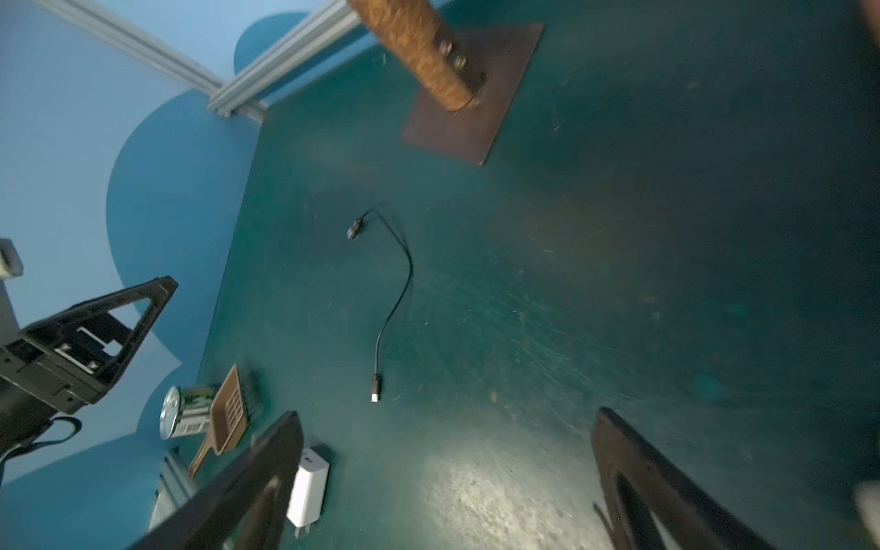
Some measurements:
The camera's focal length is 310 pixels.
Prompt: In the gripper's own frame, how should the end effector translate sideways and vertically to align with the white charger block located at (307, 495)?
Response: left: 14.8 cm, down: 27.0 cm

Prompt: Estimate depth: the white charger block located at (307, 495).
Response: 32.8 cm

